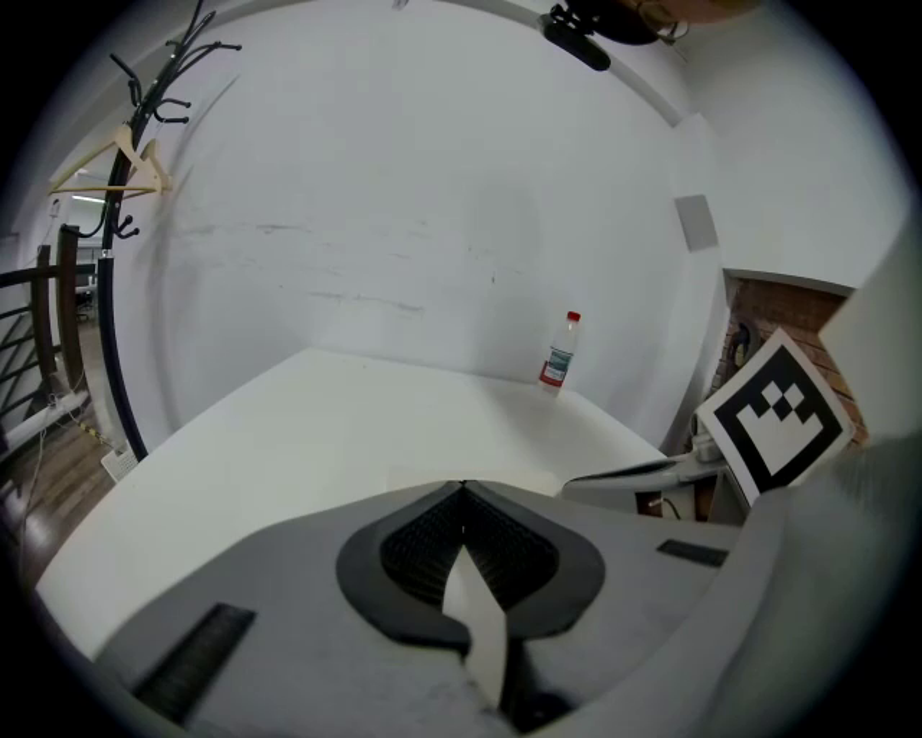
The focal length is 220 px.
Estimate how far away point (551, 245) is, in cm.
53.4
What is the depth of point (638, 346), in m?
0.696
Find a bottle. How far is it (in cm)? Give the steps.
Location: (552, 378)
Edges: (547, 388), (576, 312)
Apparent size = √((576 - 547)² + (388 - 312)²) = 81 px
True size ≈ 20.6 cm
Distance from the camera = focal length · true size / apparent size = 220 · 20.6 / 81 = 56.0 cm
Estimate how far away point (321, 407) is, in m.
0.288
